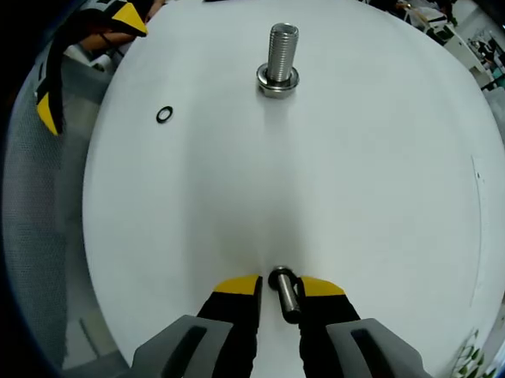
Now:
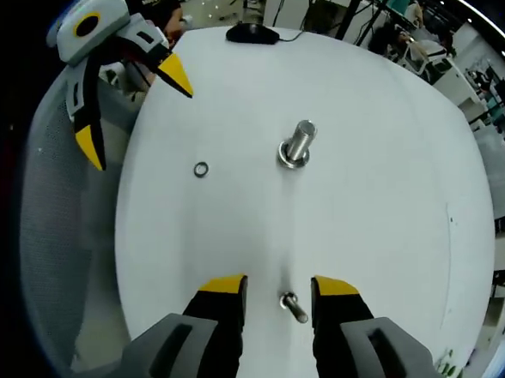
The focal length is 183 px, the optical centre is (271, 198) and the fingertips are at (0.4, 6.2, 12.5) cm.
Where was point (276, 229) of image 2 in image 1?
[260, 175]
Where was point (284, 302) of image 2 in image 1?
[273, 281]
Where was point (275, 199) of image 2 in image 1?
[256, 135]
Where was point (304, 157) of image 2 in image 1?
[291, 78]
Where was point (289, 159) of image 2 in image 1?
[271, 81]
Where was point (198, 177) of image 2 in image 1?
[161, 124]
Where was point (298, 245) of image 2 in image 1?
[295, 196]
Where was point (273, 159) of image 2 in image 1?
[252, 89]
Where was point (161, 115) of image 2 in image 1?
[130, 76]
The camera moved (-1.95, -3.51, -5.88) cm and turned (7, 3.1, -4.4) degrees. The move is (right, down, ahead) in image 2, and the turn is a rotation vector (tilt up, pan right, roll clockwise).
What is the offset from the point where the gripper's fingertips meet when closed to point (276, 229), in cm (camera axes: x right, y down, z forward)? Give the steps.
Match in image 1: (260, 175)
Lens distortion: small
With the camera's turn undone = (260, 175) rotated by (-7, -3.1, 4.4) degrees = (251, 196)
Disparity in y = 196 - 229 = -33 px
Pixels from centre = 196 - 198 = -2 px
Depth = (focal length * move down - pixels from centre * move ahead) / disparity = (183 * (-3.51) - (-2) * (-5.88)) / (-33) = (-642.33 - 11.76) / (-33) = -654.09 / (-33) = 19.8 cm
Right of the camera = (x - centre x) * depth / focal length = (276 - 271) * 19.8 / 183 = 0.5 cm
Down from the camera = (y - centre y) * depth / focal length = (229 - 198) * 19.8 / 183 = 3.4 cm
Offset = (right, down, depth) - fingertips = (0.5, 3.4, 19.8) - (0.4, 6.2, 12.5) = (0.1, -2.8, 7.3) cm
Between the fingers? no
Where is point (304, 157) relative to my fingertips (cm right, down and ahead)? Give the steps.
Match in image 1: (291, 78)
Lens distortion: too large to triangulate
Estimated depth ≈ 20.0 cm
Right of the camera ≈ 3.7 cm
Down from the camera ≈ -4.7 cm
Offset = (right, down, depth) - fingertips = (3.7, -4.7, 20.0) - (0.4, 6.2, 12.5) = (3.3, -10.9, 7.5) cm
Between the fingers? no
